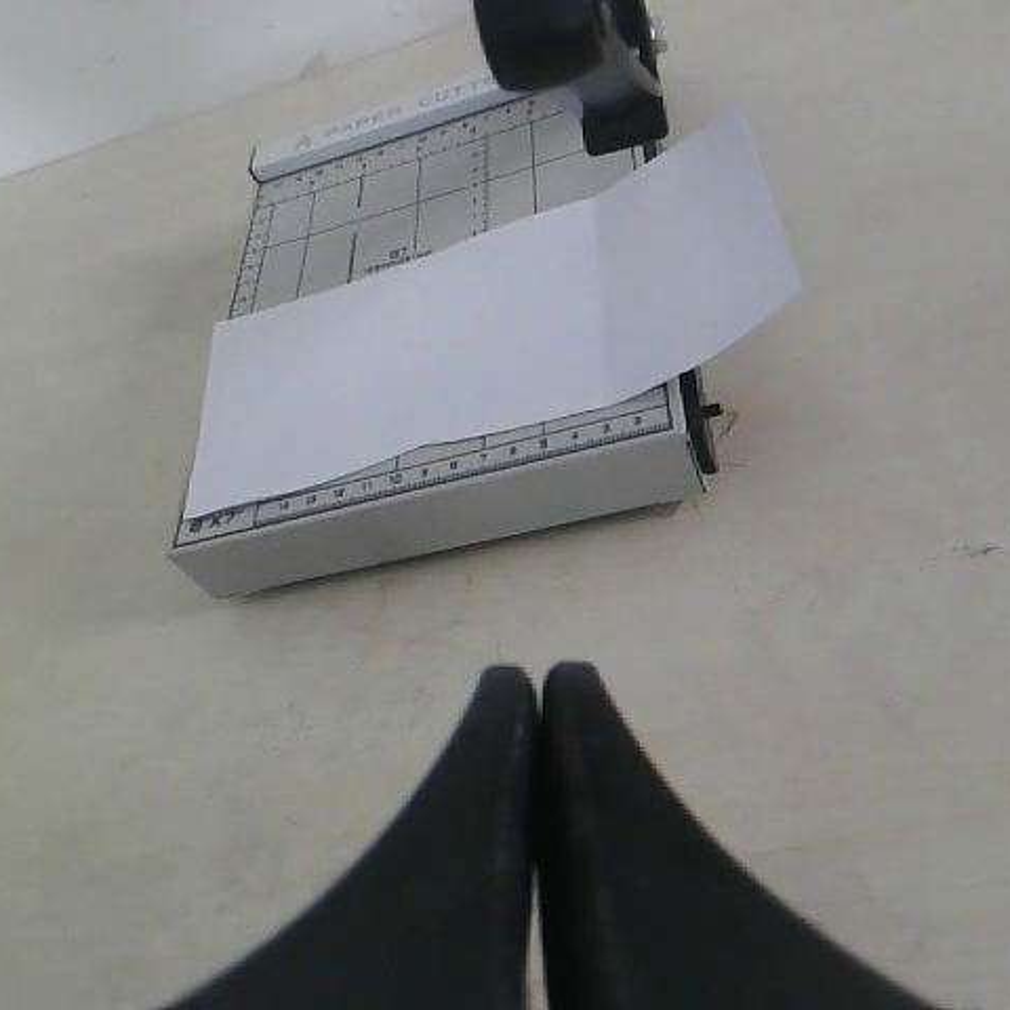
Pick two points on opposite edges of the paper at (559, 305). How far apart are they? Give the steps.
True span ≈ 21.4 cm
Opposite edges: (196, 455), (777, 216)
Span in the image = sqrt((777 - 196)^2 + (455 - 216)^2) = 628 px
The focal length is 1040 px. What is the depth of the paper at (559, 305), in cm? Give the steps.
Distance from the camera = focal length * true span / span in the image = 1040 * 21.4 / 628 = 35.4 cm
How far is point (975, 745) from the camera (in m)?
0.262
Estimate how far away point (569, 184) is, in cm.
39.7
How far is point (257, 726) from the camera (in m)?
0.338
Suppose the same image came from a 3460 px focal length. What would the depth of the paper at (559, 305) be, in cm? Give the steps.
Distance from the camera = focal length * true span / span in the image = 3460 * 21.4 / 628 = 117.9 cm
